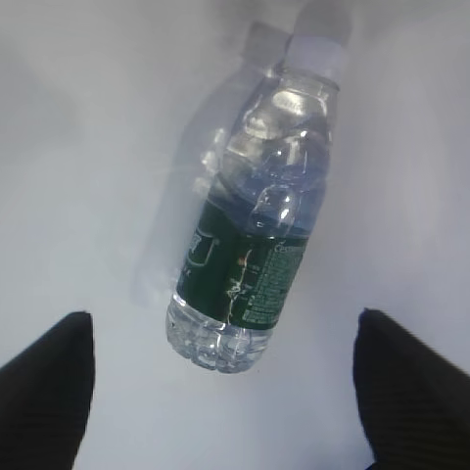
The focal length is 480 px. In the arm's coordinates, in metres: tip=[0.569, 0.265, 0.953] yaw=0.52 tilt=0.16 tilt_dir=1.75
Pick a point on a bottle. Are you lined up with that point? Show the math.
Bottle: pixel (259, 225)
Going straight down, the gripper lands at: (207, 226)
Error right in the image ≈ 0.026 m
Error up in the image ≈ 0.003 m
Image right, in the arm's axes = (cos(yaw), sin(yaw)) = (cos(0.52), sin(0.52)) = (0.868, 0.497)
Image up, in the arm's axes = (-sin(yaw), cos(yaw)) = (-0.497, 0.868)
Move = error right · image right + error up · image up = 0.026 · (0.868, 0.497) + 0.003 · (-0.497, 0.868) = (0.021, 0.016) m
Goal = tip + move = (0.569, 0.265) + (0.021, 0.016) = (0.590, 0.281) m
Distance to move = √(0.021² + 0.016²) = 0.026 m
Lined up (within 0.02 m)? 0.026 ≥ 0.02, so no
